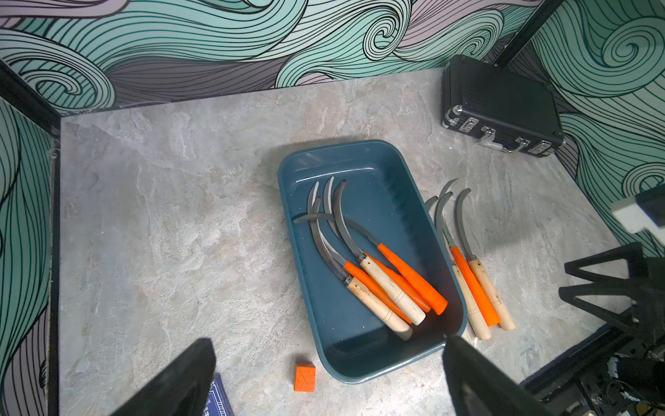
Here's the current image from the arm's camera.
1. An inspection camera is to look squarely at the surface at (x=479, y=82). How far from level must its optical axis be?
90 deg
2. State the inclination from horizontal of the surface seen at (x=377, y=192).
3 deg
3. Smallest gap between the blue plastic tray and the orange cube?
1.2 cm
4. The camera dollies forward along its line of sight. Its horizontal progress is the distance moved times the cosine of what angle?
65 deg
